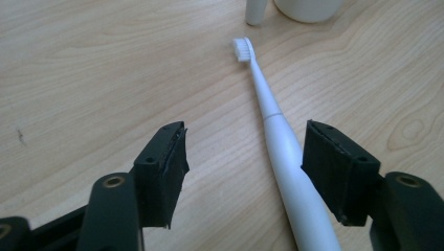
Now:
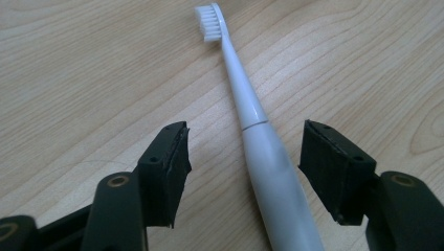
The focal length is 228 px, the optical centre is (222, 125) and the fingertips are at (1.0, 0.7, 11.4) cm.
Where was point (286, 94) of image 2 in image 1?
[294, 102]
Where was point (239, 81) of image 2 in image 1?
[262, 87]
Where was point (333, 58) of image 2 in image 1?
[328, 80]
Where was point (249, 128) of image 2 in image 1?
[269, 118]
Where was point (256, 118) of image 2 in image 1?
[273, 112]
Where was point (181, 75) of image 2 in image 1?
[219, 83]
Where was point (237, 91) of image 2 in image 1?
[260, 94]
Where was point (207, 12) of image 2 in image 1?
[241, 42]
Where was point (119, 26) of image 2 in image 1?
[177, 48]
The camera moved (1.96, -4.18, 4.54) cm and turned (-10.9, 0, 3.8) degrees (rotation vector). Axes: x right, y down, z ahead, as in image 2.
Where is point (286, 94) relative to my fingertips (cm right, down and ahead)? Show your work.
Same point in image 1: (294, 102)
Lens distortion: small
Corrected for the turn = (294, 102) rotated by (10.9, 0, -3.8) degrees = (294, 52)
Disparity in y = 52 − 94 = -42 px
Pixels from centre = 52 − 125 = -73 px
Depth = (focal length × move down − pixels from centre × move ahead) ÷ disparity = (228 × (-4.18) − (-73) × 4.54) ÷ (-42) = (-953.04 − (-331.42)) ÷ (-42) = -621.62 ÷ (-42) = 14.8 cm
Right of the camera = (x − centre x) × depth ÷ focal length = (286 − 222) × 14.8 ÷ 228 = 4.2 cm
Down from the camera = (y − centre y) × depth ÷ focal length = (94 − 125) × 14.8 ÷ 228 = -2.0 cm
From the fingertips = (right, down, depth) − fingertips = (4.2, -2.0, 14.8) − (1.0, 0.7, 11.4) = (3.2, -2.7, 3.4) cm
Would closing now pinch that exact spot? no
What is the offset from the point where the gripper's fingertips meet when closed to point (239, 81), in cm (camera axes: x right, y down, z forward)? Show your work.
Same point in image 1: (262, 87)
Lens distortion: small
Corrected for the turn = (262, 87) rotated by (10.9, 0, -3.8) degrees = (260, 38)
Disparity in y = 38 − 81 = -43 px
Pixels from centre = 38 − 125 = -87 px
Depth = (focal length × move down − pixels from centre × move ahead) ÷ disparity = (228 × (-4.18) − (-87) × 4.54) ÷ (-43) = (-953.04 − (-394.98)) ÷ (-43) = -558.06 ÷ (-43) = 13.0 cm
Right of the camera = (x − centre x) × depth ÷ focal length = (239 − 222) × 13.0 ÷ 228 = 1.0 cm
Down from the camera = (y − centre y) × depth ÷ focal length = (81 − 125) × 13.0 ÷ 228 = -2.5 cm
From the fingertips = (right, down, depth) − fingertips = (1.0, -2.5, 13.0) − (1.0, 0.7, 11.4) = (0.0, -3.2, 1.6) cm
Would closing now pinch that exact spot? no
